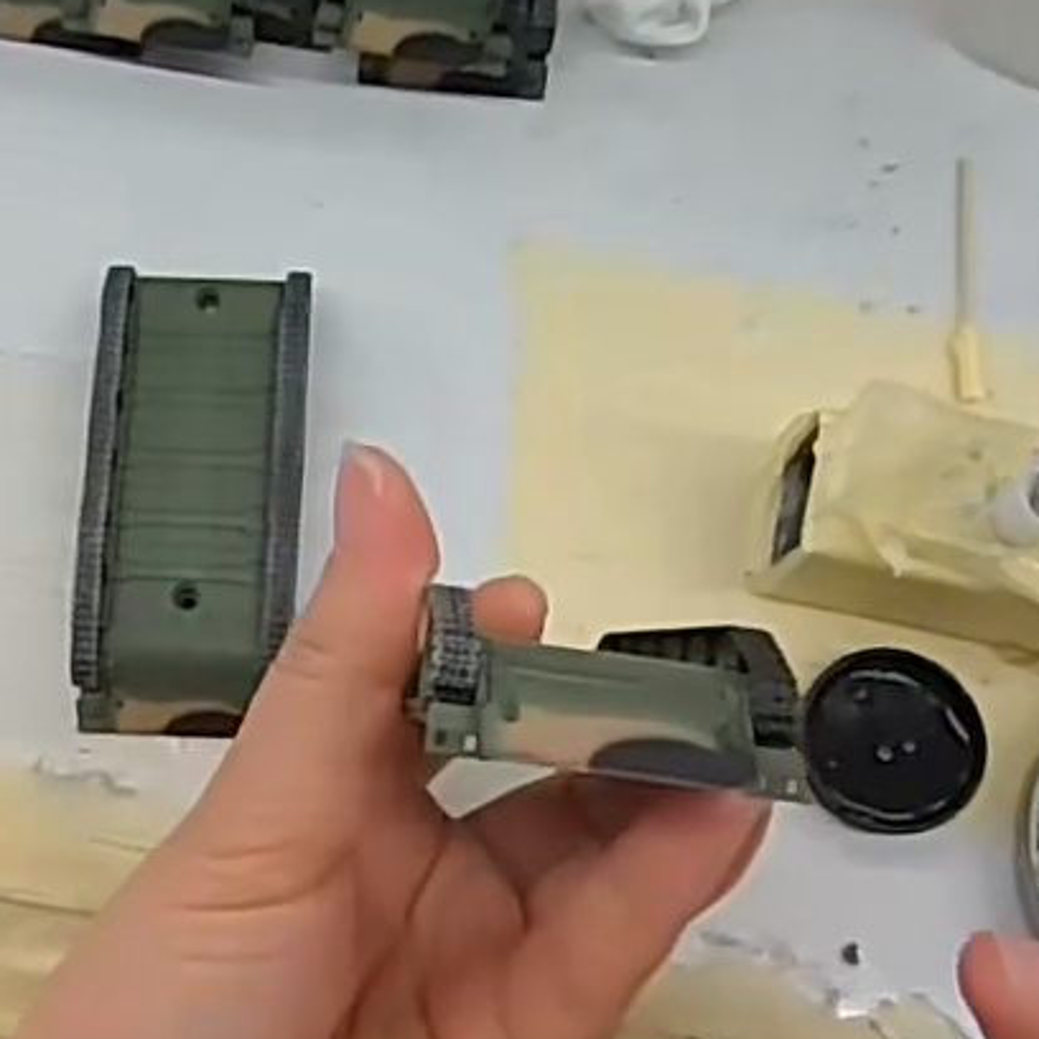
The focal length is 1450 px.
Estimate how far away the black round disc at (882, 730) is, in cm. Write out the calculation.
Edges: (894, 648), (894, 837)
Actual size ≈ 3.8 cm
Size in the image = 837 − 648 = 189 px
Distance from the camera = focal length × actual size / size in the image = 1450 × 3.8 / 189 = 29.2 cm
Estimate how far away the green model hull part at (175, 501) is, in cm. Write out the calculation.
Edges: (205, 278), (178, 736)
Actual size ≈ 9.5 cm
Size in the image = √((205 − 178)² + (736 − 278)²) = 459 px
Distance from the camera = focal length × actual size / size in the image = 1450 × 9.5 / 459 = 30.0 cm
